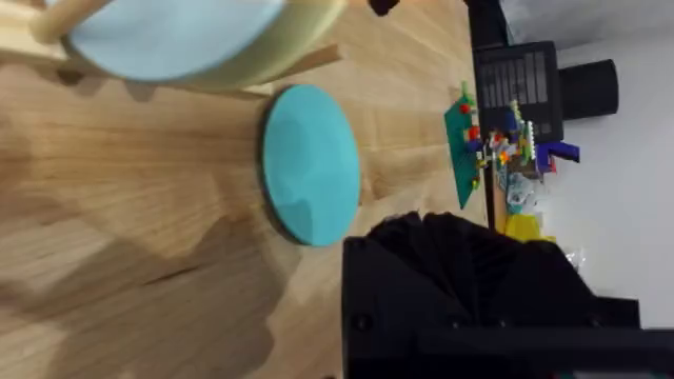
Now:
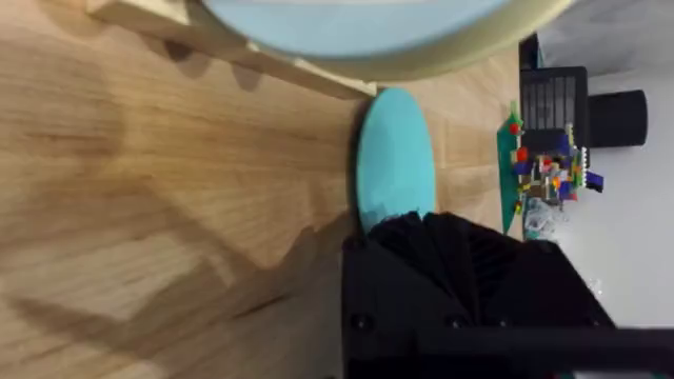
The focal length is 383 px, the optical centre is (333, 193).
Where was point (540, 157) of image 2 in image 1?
[492, 133]
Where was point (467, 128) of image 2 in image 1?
[403, 113]
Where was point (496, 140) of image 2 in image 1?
[444, 121]
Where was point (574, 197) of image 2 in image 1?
[554, 169]
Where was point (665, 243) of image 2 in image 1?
[643, 206]
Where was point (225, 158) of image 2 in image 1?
[125, 158]
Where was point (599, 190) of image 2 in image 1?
[577, 160]
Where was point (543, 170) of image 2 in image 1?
[493, 145]
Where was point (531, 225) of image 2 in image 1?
[513, 200]
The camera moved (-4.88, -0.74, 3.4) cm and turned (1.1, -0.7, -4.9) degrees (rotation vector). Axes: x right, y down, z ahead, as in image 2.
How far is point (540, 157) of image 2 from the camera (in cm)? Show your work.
In image 1: (492, 133)
Lens distortion: small
Corrected for the turn = (492, 133) rotated by (-1.1, 0.7, 4.9) degrees = (501, 154)
Shift in x = 501 - 540 = -39 px
Pixels from centre = 501 - 333 = 168 px
Depth = (focal length * move right - pixels from centre * move ahead) / shift = (383 * (-4.88) - 168 * 3.4) / (-39) = (-1869.04 - 571.2) / (-39) = -2440.24 / (-39) = 62.6 cm
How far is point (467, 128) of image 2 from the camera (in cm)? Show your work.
In image 1: (403, 113)
Lens distortion: small
Corrected for the turn = (403, 113) rotated by (-1.1, 0.7, 4.9) degrees = (414, 127)
Shift in x = 414 - 467 = -53 px
Pixels from centre = 414 - 333 = 81 px
Depth = (focal length * move right - pixels from centre * move ahead) / shift = (383 * (-4.88) - 81 * 3.4) / (-53) = (-1869.04 - 275.4) / (-53) = -2144.44 / (-53) = 40.5 cm
